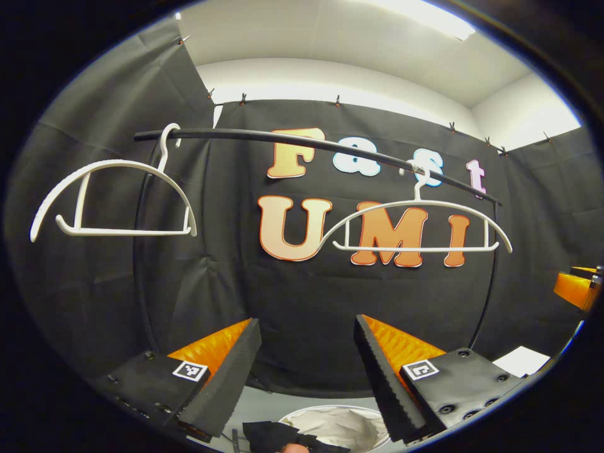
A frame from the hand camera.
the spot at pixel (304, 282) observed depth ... 0.86m
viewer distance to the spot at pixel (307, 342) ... 0.83m
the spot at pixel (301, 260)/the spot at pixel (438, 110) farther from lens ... the spot at pixel (438, 110)
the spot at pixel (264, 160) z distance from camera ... 0.93m
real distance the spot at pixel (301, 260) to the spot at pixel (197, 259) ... 0.49m
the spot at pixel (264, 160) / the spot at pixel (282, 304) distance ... 0.79m
